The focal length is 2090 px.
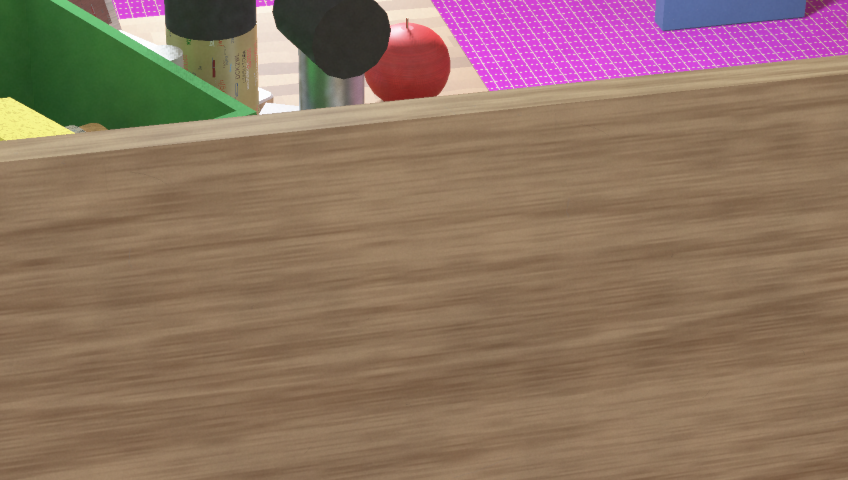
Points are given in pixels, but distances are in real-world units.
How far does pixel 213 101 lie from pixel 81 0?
0.609m

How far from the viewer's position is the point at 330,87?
164.0cm

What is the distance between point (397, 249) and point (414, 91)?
94.2 centimetres

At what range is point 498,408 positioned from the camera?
1.042m

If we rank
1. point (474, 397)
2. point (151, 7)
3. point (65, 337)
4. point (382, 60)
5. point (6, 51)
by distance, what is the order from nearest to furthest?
point (65, 337) < point (474, 397) < point (6, 51) < point (382, 60) < point (151, 7)

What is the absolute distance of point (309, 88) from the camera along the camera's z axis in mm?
1647

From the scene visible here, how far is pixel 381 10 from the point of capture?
1612 millimetres

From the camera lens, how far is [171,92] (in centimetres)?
150.5

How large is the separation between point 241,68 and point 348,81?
13.5cm

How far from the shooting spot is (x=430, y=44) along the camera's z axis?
191.3cm

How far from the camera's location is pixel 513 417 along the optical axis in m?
1.047

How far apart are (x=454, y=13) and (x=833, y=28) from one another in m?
0.678

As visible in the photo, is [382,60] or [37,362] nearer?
[37,362]

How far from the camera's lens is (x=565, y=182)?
0.986 m

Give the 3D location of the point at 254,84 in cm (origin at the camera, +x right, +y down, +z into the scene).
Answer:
(-14.3, -13.1, 176.2)

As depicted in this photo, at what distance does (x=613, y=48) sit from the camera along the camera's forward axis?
143.99 inches

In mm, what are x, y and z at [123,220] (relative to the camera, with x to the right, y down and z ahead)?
(-134, -9, 936)

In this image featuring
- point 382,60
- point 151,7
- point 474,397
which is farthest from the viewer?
point 151,7

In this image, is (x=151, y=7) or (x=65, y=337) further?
(x=151, y=7)

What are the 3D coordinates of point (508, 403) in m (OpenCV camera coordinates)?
(0.042, 0.081, 1.042)

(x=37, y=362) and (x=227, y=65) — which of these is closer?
(x=37, y=362)

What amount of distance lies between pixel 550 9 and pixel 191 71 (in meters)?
2.127

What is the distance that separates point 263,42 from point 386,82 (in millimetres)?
206
